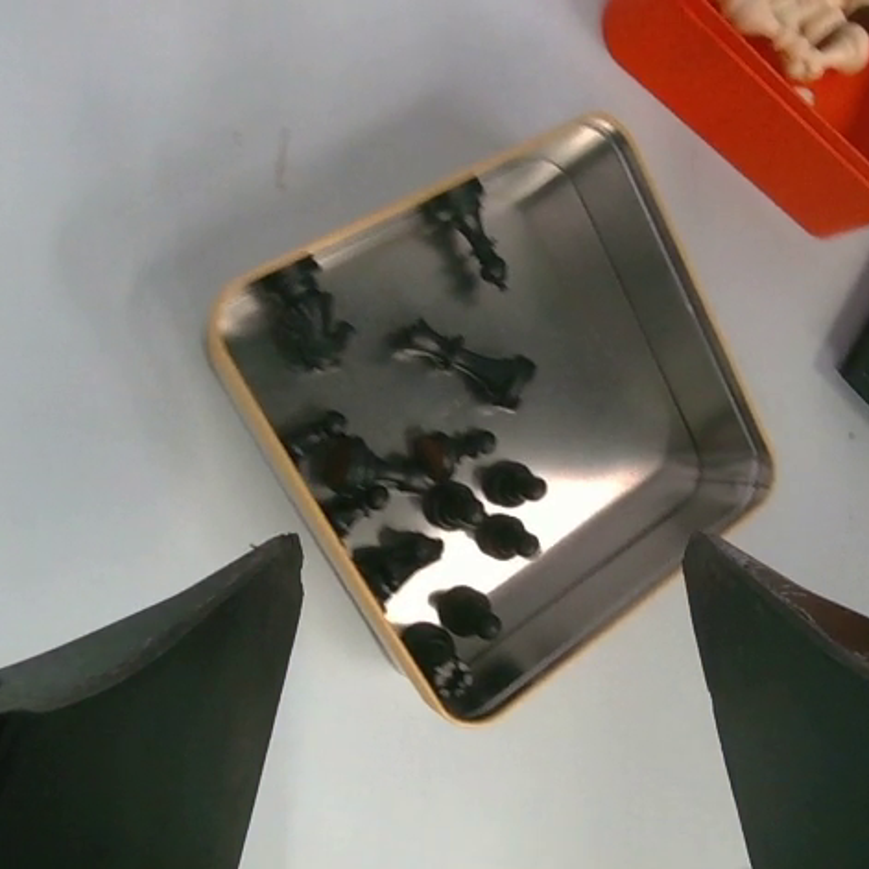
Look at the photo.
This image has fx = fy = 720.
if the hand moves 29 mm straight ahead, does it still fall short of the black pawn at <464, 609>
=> yes
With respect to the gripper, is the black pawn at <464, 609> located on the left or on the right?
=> left
